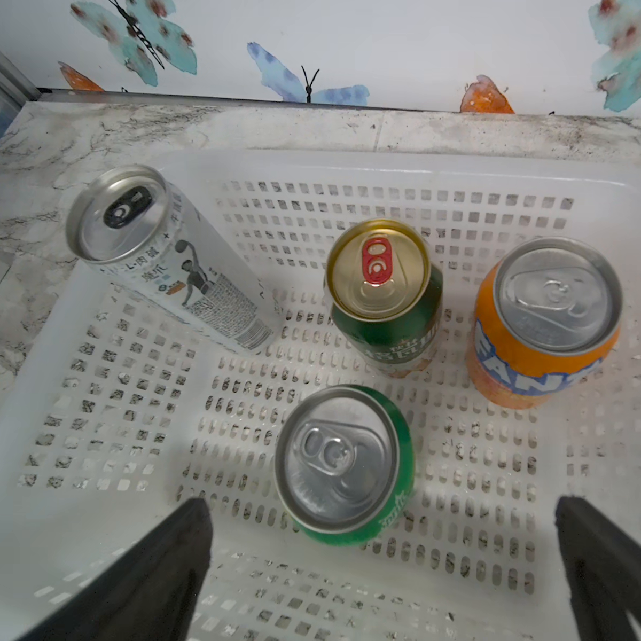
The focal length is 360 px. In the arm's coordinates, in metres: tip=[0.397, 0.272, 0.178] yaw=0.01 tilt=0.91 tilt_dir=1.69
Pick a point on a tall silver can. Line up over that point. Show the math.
Tall silver can: pixel (139, 232)
Going straight down, the gripper lands at: (395, 515)
Offset right in the image ≈ -0.113 m
Offset up in the image ≈ 0.108 m
Image right, in the arm's axes = (cos(yaw), sin(yaw)) = (cos(0.01), sin(0.01)) = (1.000, 0.010)
Image up, in the arm's axes = (-sin(yaw), cos(yaw)) = (-0.010, 1.000)
Move = offset right × image right + offset up × image up = -0.113 × (1.000, 0.010) + 0.108 × (-0.010, 1.000) = (-0.114, 0.107) m
New position = tip + move = (0.397, 0.272) + (-0.114, 0.107) = (0.283, 0.379) m
Length of the move = √((-0.114)² + 0.107²) = 0.156 m
Lined up before the move (within 0.02 m)? 0.156 ≥ 0.02, so no
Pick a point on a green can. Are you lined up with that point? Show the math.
Green can: pixel (345, 455)
Going straight down, the gripper lands at: (395, 515)
Offset right in the image ≈ -0.020 m
Offset up in the image ≈ 0.020 m
Image right, in the arm's axes = (cos(yaw), sin(yaw)) = (cos(0.01), sin(0.01)) = (1.000, 0.010)
Image up, in the arm's axes = (-sin(yaw), cos(yaw)) = (-0.010, 1.000)
Move = offset right × image right + offset up × image up = -0.020 × (1.000, 0.010) + 0.020 × (-0.010, 1.000) = (-0.020, 0.020) m
New position = tip + move = (0.397, 0.272) + (-0.020, 0.020) = (0.377, 0.292) m
Length of the move = √((-0.020)² + 0.020²) = 0.028 m
Lined up (within 0.02 m)? 0.028 ≥ 0.02, so no
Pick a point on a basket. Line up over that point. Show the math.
Basket: pixel (139, 419)
Going straight down, the gripper lands at: (395, 515)
Offset right in the image ≈ -0.176 m
Offset up in the image ≈ 0.049 m
Image right, in the arm's axes = (cos(yaw), sin(yaw)) = (cos(0.01), sin(0.01)) = (1.000, 0.010)
Image up, in the arm's axes = (-sin(yaw), cos(yaw)) = (-0.010, 1.000)
Move = offset right × image right + offset up × image up = -0.176 × (1.000, 0.010) + 0.049 × (-0.010, 1.000) = (-0.176, 0.047) m
New position = tip + move = (0.397, 0.272) + (-0.176, 0.047) = (0.221, 0.319) m
Length of the move = √((-0.176)² + 0.047²) = 0.182 m
Lined up before the move (within 0.02 m)? 0.182 ≥ 0.02, so no
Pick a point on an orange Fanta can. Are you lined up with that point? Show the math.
Orange Fanta can: pixel (548, 301)
Going straight down, the gripper lands at: (395, 515)
Offset right in the image ≈ 0.070 m
Offset up in the image ≈ 0.078 m
Image right, in the arm's axes = (cos(yaw), sin(yaw)) = (cos(0.01), sin(0.01)) = (1.000, 0.010)
Image up, in the arm's axes = (-sin(yaw), cos(yaw)) = (-0.010, 1.000)
Move = offset right × image right + offset up × image up = 0.070 × (1.000, 0.010) + 0.078 × (-0.010, 1.000) = (0.069, 0.079) m
New position = tip + move = (0.397, 0.272) + (0.069, 0.079) = (0.466, 0.351) m
Length of the move = √(0.069² + 0.079²) = 0.105 m
Lined up (within 0.02 m)? 0.105 ≥ 0.02, so no
